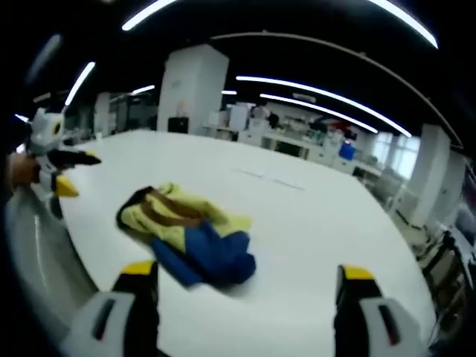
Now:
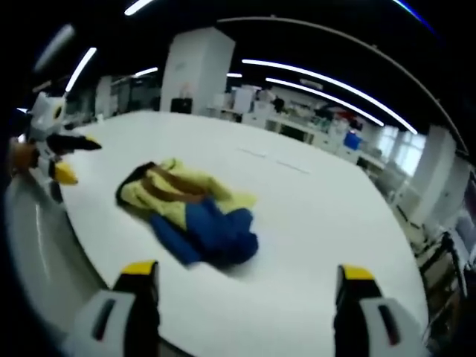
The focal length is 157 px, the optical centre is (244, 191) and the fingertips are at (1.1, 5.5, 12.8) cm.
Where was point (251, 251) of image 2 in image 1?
[248, 272]
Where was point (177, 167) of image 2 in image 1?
[174, 192]
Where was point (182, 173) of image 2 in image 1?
[179, 198]
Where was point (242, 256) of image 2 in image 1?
[240, 277]
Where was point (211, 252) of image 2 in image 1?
[211, 274]
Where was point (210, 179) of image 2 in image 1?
[207, 203]
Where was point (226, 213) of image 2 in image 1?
[223, 237]
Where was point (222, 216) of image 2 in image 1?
[219, 240]
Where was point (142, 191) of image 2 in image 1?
[142, 216]
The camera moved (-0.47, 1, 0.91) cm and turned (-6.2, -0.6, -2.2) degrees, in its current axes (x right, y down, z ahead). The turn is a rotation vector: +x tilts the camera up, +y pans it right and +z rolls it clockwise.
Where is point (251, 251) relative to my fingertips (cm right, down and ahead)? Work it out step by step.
In image 1: (248, 272)
Lens distortion: small
Corrected for the turn = (248, 272) rotated by (6.2, 0.6, 2.2) degrees = (247, 252)
Shift in x = 247 - 251 = -4 px, too small to triangulate
Estimated depth ~ 17.9 cm
Right of the camera ~ 0.8 cm
Down from the camera ~ 7.2 cm
From the fingertips = (right, down, depth) - fingertips = (0.8, 7.2, 17.9) - (1.1, 5.5, 12.8) = (-0.3, 1.7, 5.1) cm
Between the fingers? no
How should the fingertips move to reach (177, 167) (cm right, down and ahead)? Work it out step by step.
In image 1: (174, 192)
Lens distortion: small
Corrected for the turn = (174, 192) rotated by (6.2, 0.6, 2.2) degrees = (176, 172)
Shift in y = 172 - 167 = 5 px, too small to triangulate
Estimated depth ~ 29.9 cm
Right of the camera ~ -13.9 cm
Down from the camera ~ -4.9 cm
From the fingertips = (right, down, depth) - fingertips = (-13.9, -4.9, 29.9) - (1.1, 5.5, 12.8) = (-15.0, -10.4, 17.1) cm
Between the fingers? no
